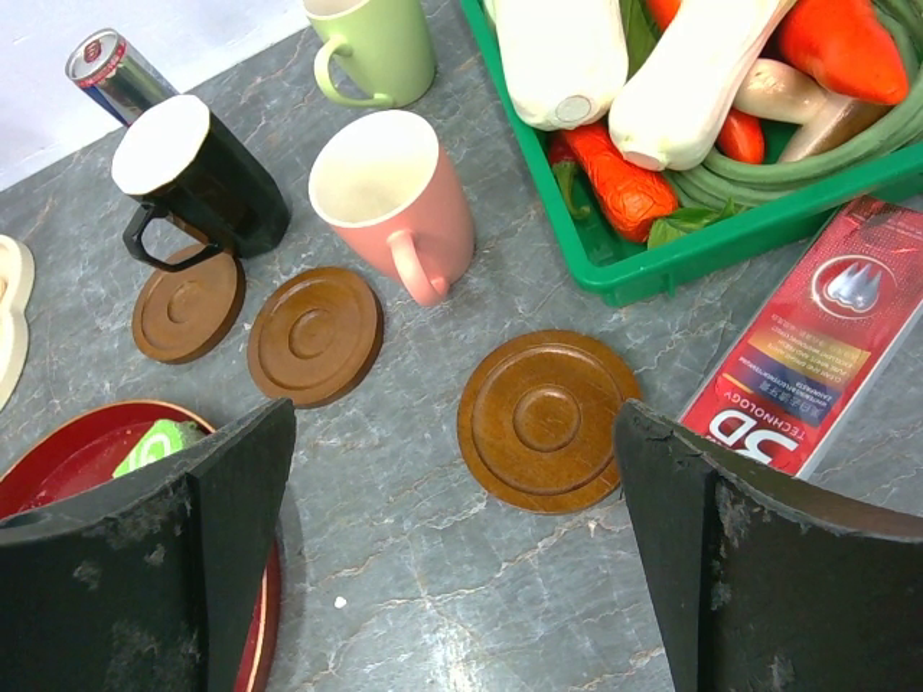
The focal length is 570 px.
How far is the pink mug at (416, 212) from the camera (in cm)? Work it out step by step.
Real size ≈ 11.7 cm
Edge pixels: (338, 134), (468, 264)
Size in pixels = sqrt((468 - 338)^2 + (264 - 134)^2) = 184 px
Distance = focal length * real size / size in pixels = 570 * 11.7 / 184 = 36.2 cm
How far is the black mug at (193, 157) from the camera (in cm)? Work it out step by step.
Real size ≈ 11.6 cm
Edge pixels: (181, 95), (212, 256)
Size in pixels = sqrt((212 - 181)^2 + (256 - 95)^2) = 164 px
Distance = focal length * real size / size in pixels = 570 * 11.6 / 164 = 40.3 cm
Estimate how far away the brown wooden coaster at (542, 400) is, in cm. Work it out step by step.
Real size ≈ 10.6 cm
Edge pixels: (523, 507), (566, 332)
Size in pixels = sqrt((566 - 523)^2 + (507 - 332)^2) = 180 px
Distance = focal length * real size / size in pixels = 570 * 10.6 / 180 = 33.6 cm
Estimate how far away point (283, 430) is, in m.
0.141
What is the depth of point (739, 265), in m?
0.334
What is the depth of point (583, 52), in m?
0.304
